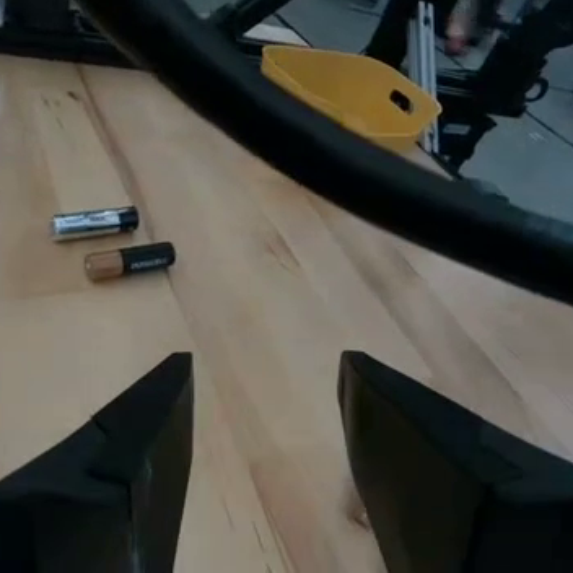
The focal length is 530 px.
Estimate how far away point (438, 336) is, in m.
0.323
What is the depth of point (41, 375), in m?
0.226
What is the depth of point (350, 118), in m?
0.515
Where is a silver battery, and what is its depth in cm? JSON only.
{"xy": [103, 222], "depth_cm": 29.1}
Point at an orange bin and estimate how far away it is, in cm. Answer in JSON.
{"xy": [349, 85], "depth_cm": 50.8}
